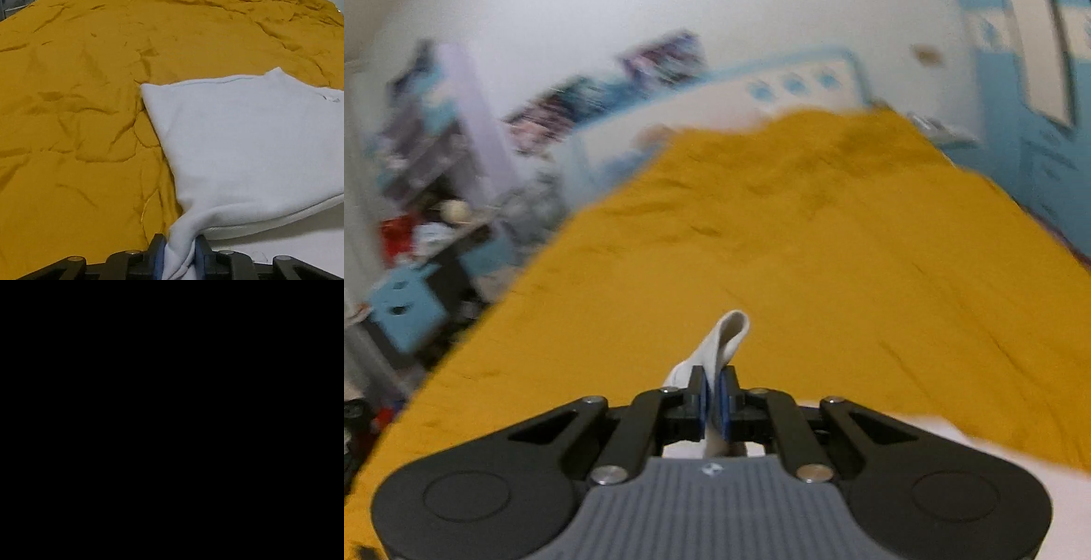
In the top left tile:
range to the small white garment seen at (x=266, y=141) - 8.6 in
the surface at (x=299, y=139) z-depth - 8.7 in
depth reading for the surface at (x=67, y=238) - 5.8 in
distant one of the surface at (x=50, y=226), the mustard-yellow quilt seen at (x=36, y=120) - the mustard-yellow quilt seen at (x=36, y=120)
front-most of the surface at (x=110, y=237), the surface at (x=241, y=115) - the surface at (x=110, y=237)
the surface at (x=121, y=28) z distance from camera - 20.4 in
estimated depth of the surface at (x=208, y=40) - 18.6 in
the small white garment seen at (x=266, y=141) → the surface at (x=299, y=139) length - 1.4 in
